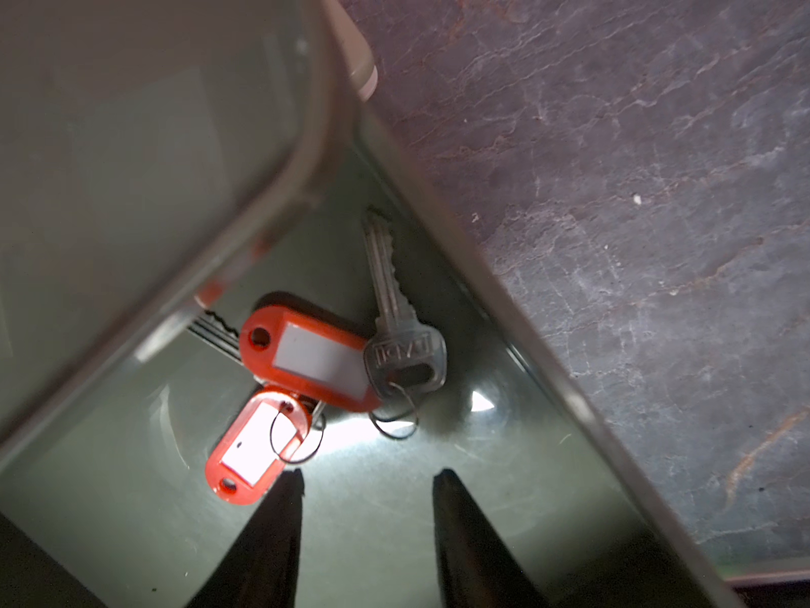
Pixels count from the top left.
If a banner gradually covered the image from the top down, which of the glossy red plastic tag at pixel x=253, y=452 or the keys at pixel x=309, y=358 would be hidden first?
the keys
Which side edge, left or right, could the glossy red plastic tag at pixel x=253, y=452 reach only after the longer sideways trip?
right
